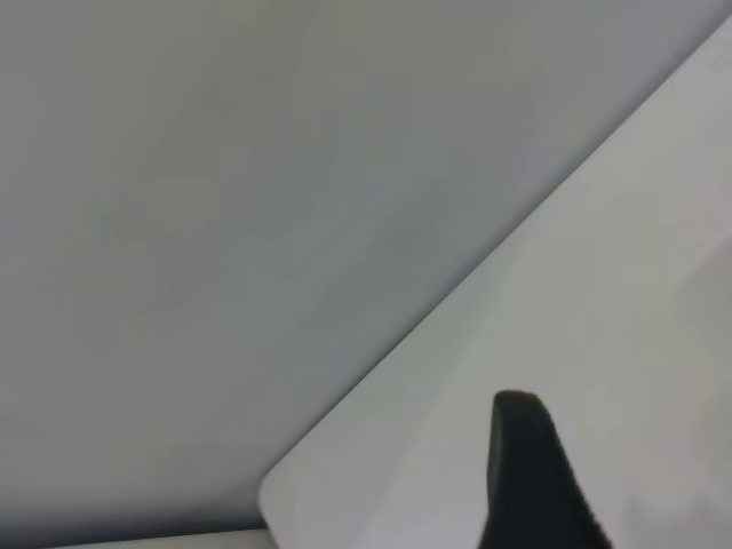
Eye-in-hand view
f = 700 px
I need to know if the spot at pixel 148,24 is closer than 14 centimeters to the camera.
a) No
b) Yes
a
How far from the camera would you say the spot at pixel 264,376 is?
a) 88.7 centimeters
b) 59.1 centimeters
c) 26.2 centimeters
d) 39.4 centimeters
b
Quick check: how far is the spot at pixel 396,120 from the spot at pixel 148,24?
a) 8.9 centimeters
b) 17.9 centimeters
b
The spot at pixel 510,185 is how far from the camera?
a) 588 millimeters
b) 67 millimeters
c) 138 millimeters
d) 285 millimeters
a
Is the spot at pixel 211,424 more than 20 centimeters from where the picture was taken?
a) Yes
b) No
a
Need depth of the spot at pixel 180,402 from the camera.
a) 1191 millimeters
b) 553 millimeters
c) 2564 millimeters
b
